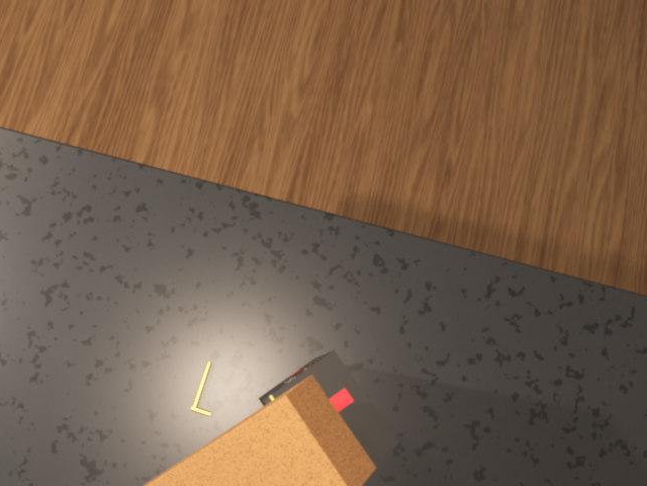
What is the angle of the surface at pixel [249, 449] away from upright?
45 degrees

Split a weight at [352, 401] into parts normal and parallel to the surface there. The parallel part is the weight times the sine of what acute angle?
0 degrees

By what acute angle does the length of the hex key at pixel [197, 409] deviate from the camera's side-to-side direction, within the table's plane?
73 degrees

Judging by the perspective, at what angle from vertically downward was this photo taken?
15 degrees

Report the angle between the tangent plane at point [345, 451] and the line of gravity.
45 degrees

